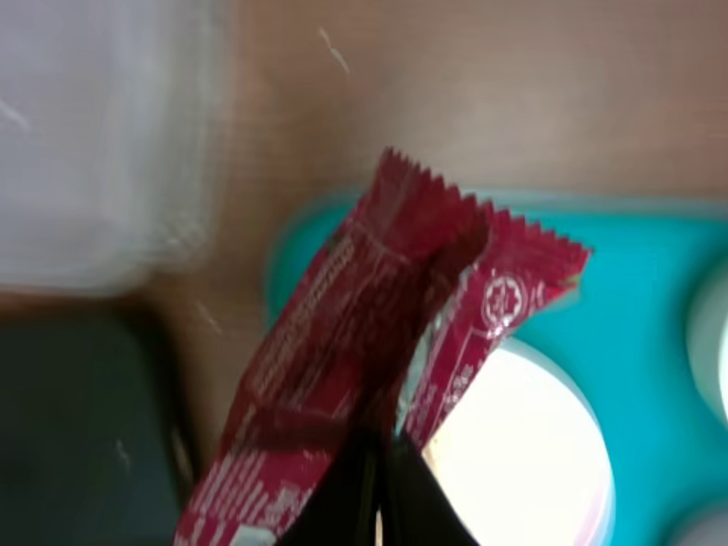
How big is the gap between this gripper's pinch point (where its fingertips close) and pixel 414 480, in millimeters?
26

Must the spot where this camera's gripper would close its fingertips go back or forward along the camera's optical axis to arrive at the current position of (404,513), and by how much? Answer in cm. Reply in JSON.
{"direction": "back", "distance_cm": 3.4}

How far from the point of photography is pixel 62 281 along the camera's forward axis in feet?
0.91

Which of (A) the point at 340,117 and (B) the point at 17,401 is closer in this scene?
(A) the point at 340,117

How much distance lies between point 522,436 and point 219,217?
0.20 m

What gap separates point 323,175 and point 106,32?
5.07 inches

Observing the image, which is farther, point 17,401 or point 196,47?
point 17,401

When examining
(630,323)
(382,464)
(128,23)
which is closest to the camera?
(382,464)

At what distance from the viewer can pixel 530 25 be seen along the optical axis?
0.24 m

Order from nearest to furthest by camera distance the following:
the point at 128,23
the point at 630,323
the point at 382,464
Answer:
the point at 382,464
the point at 128,23
the point at 630,323

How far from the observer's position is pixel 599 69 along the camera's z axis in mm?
245

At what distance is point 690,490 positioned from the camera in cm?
28.5

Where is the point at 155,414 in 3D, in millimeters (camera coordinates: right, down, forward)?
(-120, 82, 286)

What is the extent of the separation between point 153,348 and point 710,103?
0.33 m

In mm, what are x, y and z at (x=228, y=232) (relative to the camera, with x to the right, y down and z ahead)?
(-73, -22, 268)

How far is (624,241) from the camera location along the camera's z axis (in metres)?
0.26

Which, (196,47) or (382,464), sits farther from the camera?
(196,47)

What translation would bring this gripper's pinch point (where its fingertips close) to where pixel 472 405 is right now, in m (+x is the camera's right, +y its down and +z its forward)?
(0.057, 0.039, 0.174)

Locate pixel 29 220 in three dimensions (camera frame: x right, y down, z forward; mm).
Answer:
(-179, -28, 269)

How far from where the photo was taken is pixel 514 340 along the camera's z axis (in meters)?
0.27

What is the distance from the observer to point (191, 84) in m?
0.25

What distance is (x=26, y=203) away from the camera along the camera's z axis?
0.27m

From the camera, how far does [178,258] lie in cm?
27.1

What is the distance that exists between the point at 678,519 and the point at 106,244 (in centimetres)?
36.9

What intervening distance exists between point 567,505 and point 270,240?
0.747 ft

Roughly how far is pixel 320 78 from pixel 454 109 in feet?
0.23

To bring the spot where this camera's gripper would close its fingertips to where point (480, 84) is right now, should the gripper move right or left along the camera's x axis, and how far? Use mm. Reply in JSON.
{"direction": "right", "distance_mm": 57}
